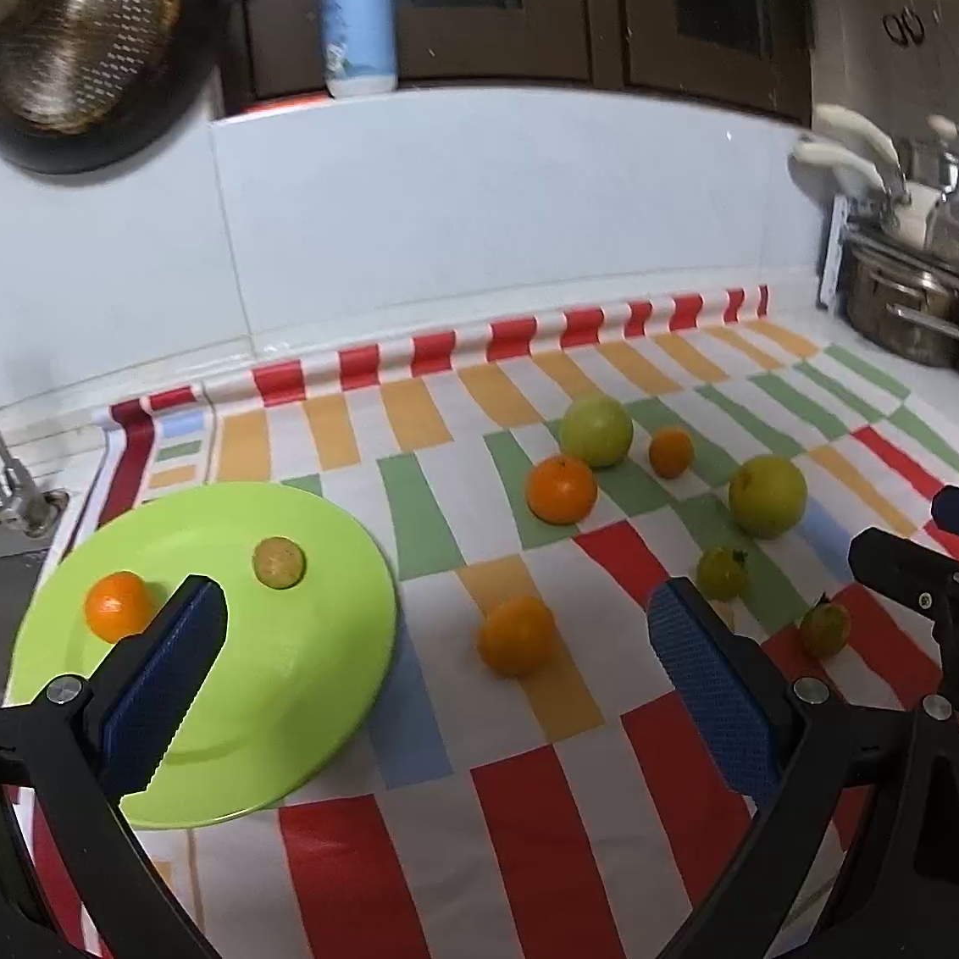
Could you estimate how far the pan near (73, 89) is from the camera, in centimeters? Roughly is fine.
Maybe 24 centimeters.
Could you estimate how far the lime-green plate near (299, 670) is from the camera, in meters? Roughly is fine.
0.22 meters, roughly.
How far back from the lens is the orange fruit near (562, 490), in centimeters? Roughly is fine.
Close to 28 centimeters.
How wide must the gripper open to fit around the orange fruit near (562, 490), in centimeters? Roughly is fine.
It's about 4 centimeters across.
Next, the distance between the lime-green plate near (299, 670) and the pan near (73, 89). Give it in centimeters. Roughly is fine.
Roughly 40 centimeters in a straight line.
